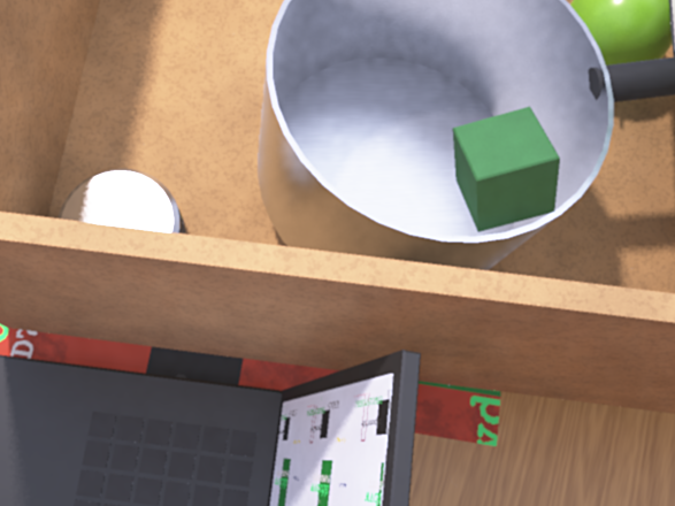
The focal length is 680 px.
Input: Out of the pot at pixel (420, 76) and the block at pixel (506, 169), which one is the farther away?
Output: The pot.
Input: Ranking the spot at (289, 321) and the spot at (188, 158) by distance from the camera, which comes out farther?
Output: The spot at (188, 158).
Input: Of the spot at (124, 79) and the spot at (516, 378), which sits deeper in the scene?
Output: The spot at (124, 79).
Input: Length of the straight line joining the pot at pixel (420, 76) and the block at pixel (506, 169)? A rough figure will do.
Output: Approximately 8 inches.
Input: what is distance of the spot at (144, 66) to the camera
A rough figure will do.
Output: Approximately 21 inches.
